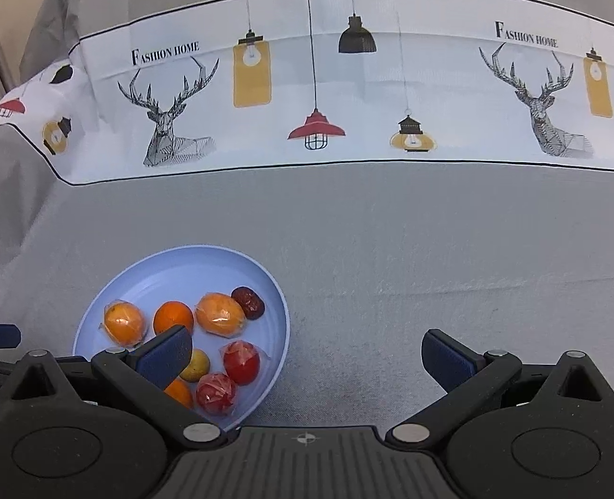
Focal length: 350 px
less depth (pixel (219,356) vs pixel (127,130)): pixel (219,356)
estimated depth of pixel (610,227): 12.6 inches
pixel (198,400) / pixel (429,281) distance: 8.6 inches
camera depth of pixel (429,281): 12.1 inches
